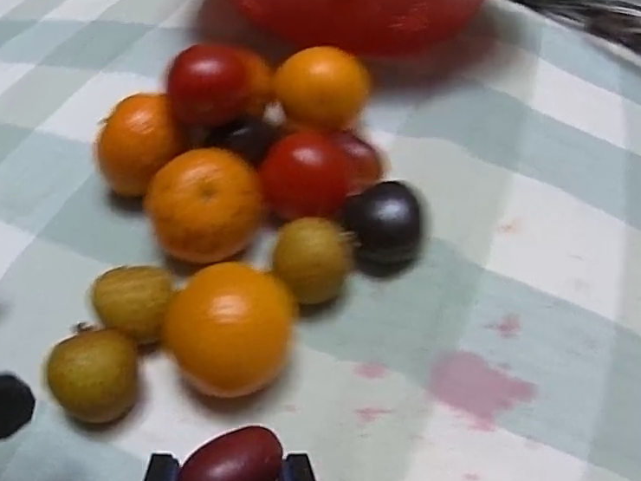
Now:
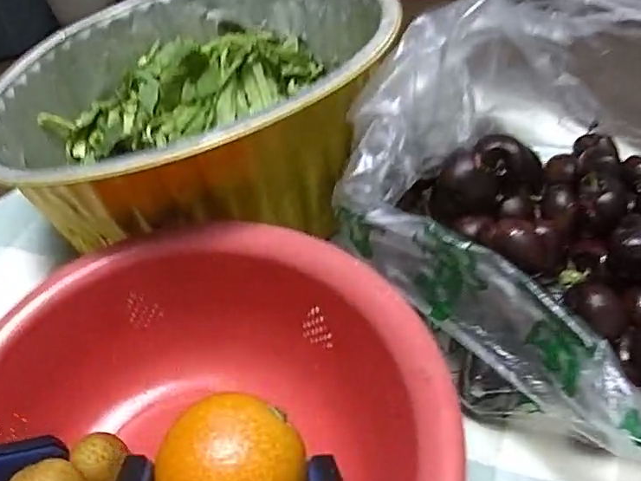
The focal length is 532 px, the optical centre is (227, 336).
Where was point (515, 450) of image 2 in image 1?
[553, 24]
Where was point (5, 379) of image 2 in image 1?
out of view
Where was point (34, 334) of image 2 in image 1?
out of view
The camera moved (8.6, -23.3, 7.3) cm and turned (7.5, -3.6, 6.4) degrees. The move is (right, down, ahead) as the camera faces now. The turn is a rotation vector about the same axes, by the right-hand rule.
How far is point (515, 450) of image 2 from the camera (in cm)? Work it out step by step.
Same point in image 1: (553, 24)
Lens distortion: too large to triangulate
Depth by eye ≈ 18.6 cm
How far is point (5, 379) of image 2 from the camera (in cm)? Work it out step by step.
Same point in image 1: out of view, so can't triangulate
Depth by eye ≈ 21.3 cm
